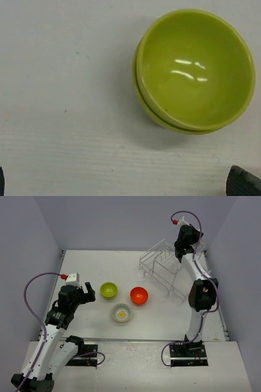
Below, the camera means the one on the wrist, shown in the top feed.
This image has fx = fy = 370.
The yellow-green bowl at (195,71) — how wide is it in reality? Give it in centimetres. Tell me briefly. Looks like 11.3 cm.
